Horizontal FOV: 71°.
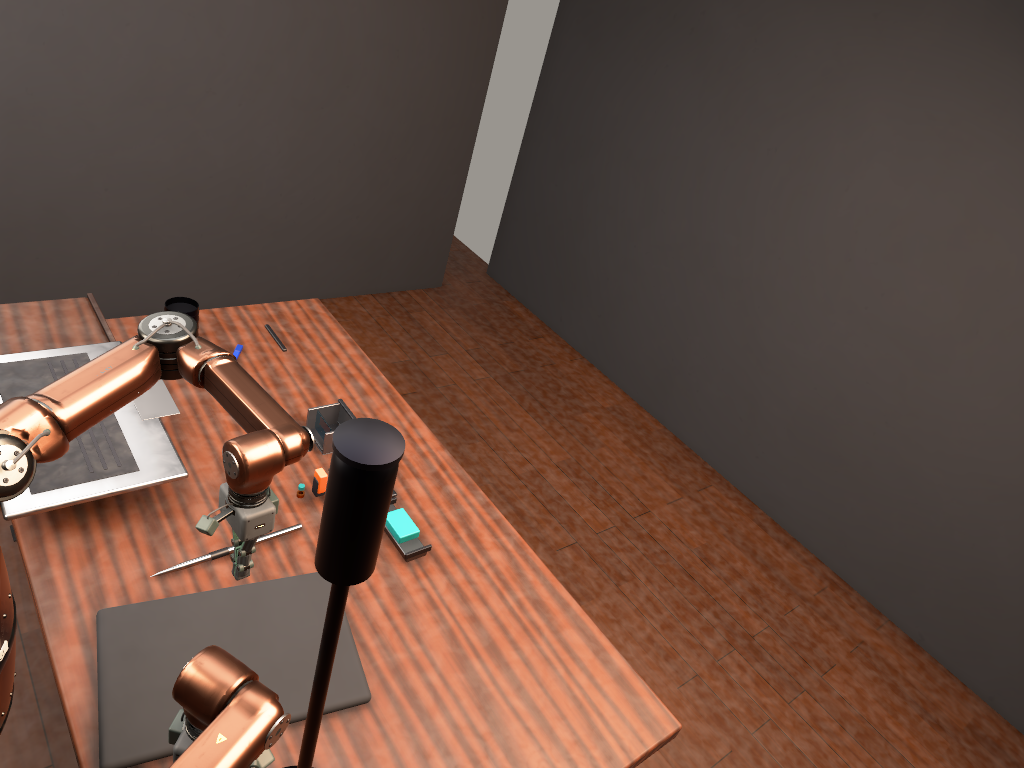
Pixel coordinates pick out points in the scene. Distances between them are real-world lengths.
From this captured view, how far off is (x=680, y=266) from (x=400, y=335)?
1.567m

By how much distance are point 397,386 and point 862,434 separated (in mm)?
2174

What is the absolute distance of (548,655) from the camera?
166.8 cm

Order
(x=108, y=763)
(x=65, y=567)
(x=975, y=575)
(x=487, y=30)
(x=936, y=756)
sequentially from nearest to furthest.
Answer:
1. (x=108, y=763)
2. (x=65, y=567)
3. (x=936, y=756)
4. (x=975, y=575)
5. (x=487, y=30)

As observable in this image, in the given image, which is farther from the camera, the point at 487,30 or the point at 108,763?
the point at 487,30

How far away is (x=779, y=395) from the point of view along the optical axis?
11.202 ft

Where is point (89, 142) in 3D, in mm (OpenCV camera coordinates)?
(-1740, -995, 2966)

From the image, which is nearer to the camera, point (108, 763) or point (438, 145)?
point (108, 763)

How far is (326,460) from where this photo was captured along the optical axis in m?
2.001

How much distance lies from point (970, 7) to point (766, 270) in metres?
1.219

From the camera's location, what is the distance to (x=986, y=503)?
2.804 m

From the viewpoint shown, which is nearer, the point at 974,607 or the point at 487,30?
the point at 974,607

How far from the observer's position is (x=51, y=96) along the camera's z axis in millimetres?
2796

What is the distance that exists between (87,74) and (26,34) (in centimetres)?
22.7

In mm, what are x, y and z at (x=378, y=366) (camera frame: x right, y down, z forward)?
(-693, -91, 3740)

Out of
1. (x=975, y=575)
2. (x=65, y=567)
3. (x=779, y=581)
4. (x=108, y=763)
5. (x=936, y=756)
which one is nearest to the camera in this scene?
(x=108, y=763)

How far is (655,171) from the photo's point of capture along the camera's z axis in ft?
12.300

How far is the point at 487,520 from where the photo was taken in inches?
77.74

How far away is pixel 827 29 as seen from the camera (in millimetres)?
2966

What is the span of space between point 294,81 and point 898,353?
114.50 inches

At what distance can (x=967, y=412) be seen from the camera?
2.802 m

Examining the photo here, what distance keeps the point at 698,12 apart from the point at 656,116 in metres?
0.499

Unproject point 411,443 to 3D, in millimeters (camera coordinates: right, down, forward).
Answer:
(-301, 178, 2155)
